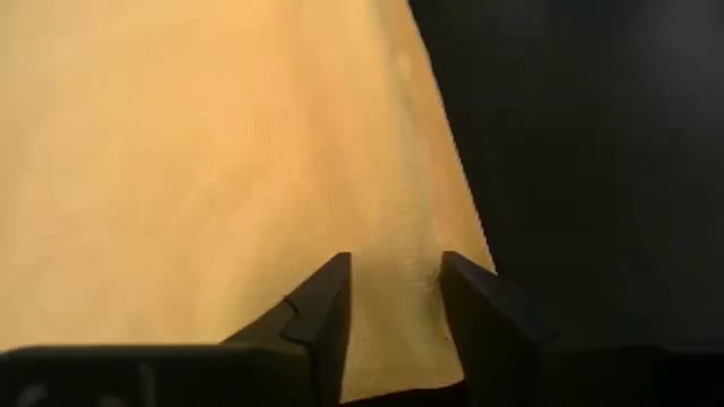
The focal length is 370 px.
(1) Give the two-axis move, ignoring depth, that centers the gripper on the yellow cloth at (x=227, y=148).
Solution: 6.4 cm left, 2.8 cm up
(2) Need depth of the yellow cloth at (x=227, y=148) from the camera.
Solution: 14.3 cm
